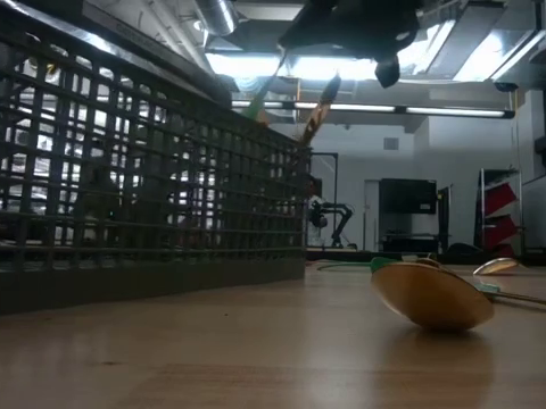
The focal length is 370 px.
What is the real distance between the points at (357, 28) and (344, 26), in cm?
1.2
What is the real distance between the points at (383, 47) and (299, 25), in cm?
11.1
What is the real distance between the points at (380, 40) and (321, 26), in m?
0.103
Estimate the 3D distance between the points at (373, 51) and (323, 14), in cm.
7.3
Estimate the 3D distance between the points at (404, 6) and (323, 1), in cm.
7.3
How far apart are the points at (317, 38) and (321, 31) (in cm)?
0.9
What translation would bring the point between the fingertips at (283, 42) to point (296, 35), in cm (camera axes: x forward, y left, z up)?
-1.6, -1.5, 0.0
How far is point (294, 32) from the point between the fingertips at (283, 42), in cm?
2.3
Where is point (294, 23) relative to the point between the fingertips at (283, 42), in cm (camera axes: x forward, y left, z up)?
-2.0, -1.3, 1.1
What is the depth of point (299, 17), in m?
0.370
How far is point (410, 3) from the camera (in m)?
0.331
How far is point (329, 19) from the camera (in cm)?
38.1
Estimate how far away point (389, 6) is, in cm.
31.3
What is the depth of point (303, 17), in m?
0.365
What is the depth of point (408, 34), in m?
0.322
